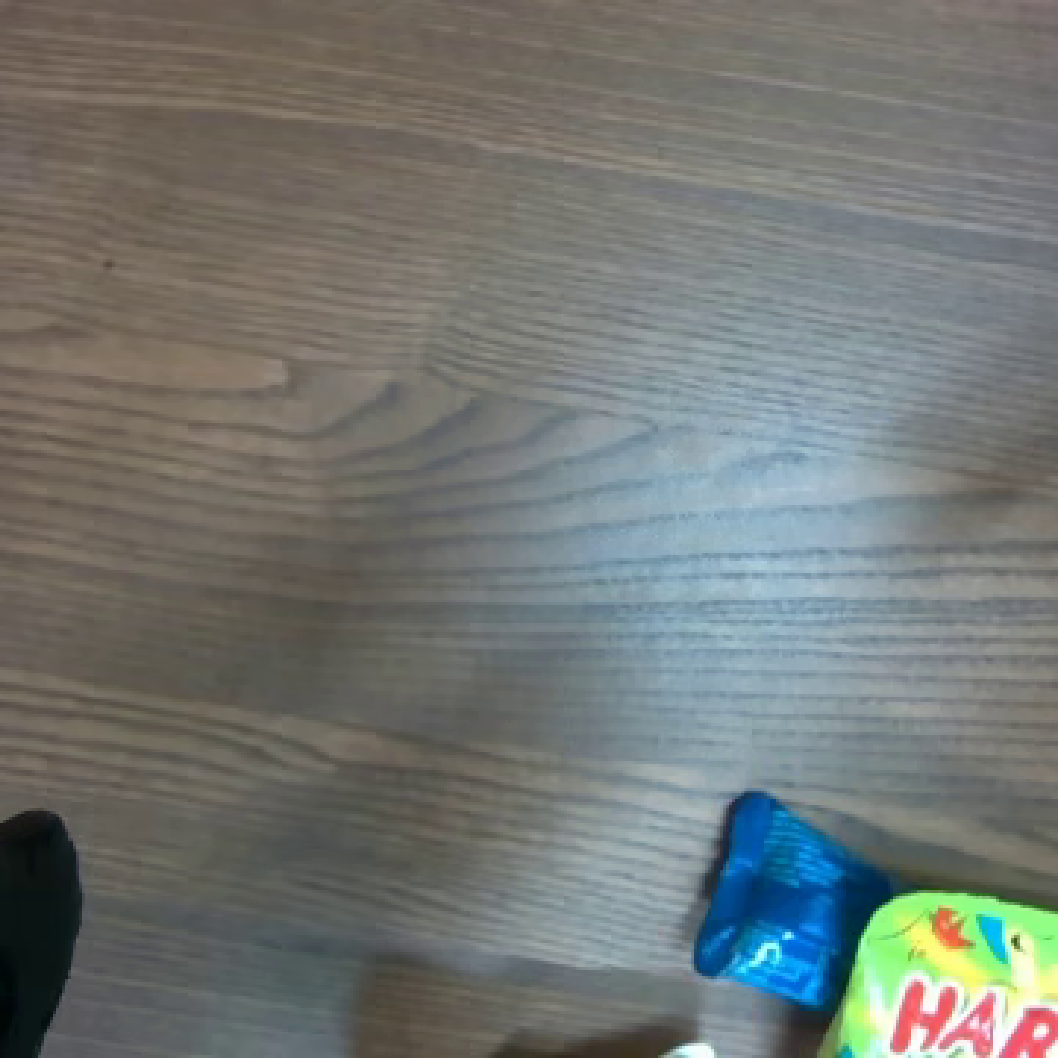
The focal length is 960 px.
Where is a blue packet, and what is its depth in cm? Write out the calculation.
Position in the image: (803, 894)
Edge pixels: (745, 982), (820, 836)
Size in the image = √((820 − 745)² + (982 − 836)²) = 164 px
Actual size ≈ 5.3 cm
Distance = focal length × actual size / size in the image = 960 × 5.3 / 164 = 31.0 cm
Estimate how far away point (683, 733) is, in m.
0.338
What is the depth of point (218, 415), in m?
0.338
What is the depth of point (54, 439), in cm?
33.5
